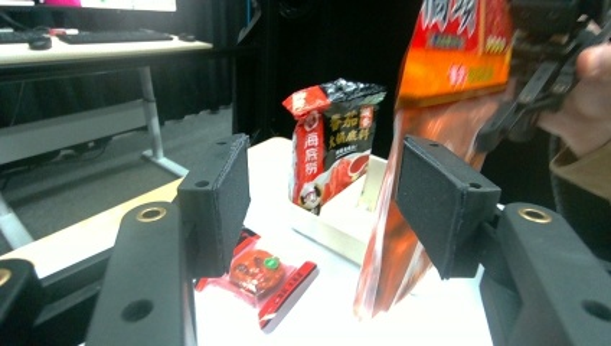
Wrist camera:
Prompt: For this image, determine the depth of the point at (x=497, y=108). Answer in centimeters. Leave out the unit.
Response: 22.7

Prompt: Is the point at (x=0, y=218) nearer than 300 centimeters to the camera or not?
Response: yes

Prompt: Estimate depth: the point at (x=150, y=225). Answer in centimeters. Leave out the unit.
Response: 6.9

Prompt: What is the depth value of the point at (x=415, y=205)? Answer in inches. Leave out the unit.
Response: 3.9

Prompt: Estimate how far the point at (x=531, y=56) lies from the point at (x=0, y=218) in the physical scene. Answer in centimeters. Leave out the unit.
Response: 186.7

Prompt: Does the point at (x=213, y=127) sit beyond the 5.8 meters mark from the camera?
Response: no

